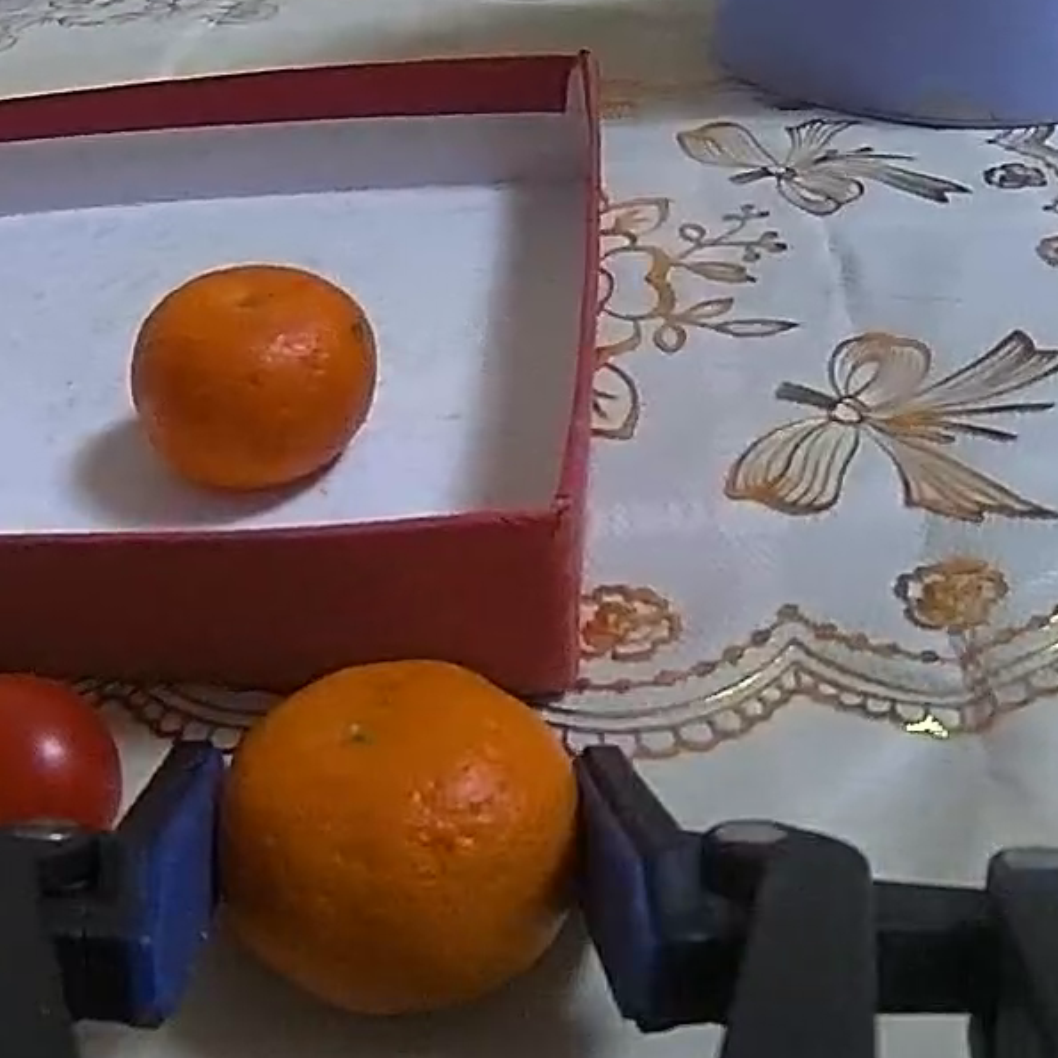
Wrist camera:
Which side of the image is free of the orange at (251, 377), right or left?
Right

If the gripper is at the image centre, which way, right or left, must it move in the image to reach the orange at (251, 377)?
Left

